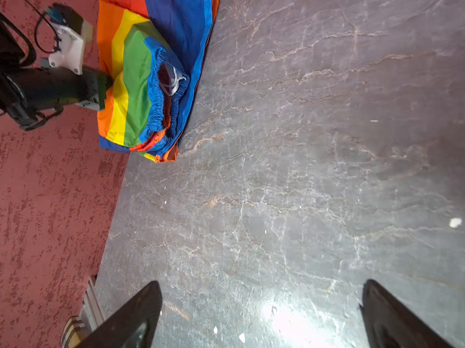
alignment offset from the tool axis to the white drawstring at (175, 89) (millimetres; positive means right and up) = -148, 53
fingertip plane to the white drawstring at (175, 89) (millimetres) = 350
